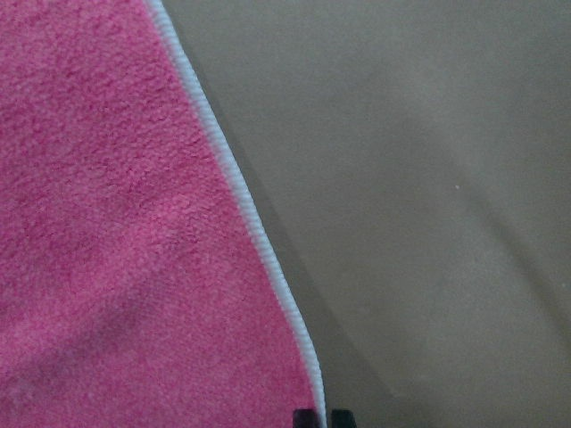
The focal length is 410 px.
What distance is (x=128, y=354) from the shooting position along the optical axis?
156 millimetres

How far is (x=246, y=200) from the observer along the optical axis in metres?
0.152

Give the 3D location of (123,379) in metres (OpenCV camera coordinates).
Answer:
(-0.062, 0.063, 0.157)

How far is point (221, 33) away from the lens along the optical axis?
6.03 inches

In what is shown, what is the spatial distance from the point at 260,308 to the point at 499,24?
0.136m

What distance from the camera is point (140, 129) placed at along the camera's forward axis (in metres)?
0.152

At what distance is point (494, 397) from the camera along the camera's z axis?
0.509 ft

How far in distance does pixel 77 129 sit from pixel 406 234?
0.128 meters

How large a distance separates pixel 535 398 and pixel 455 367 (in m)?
0.032

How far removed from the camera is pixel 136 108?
152 millimetres

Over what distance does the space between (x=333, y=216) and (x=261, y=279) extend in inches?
1.40

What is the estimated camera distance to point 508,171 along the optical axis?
152 millimetres

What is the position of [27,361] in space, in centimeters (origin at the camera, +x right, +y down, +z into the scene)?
(-9.8, 5.7, 15.6)

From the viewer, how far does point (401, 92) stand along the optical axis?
15.2cm

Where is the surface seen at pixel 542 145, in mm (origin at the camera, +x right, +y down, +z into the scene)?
(93, -25, 151)

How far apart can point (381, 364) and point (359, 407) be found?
0.019 meters

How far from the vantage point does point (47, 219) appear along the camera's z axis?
155 mm

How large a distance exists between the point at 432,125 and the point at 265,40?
6.9 cm
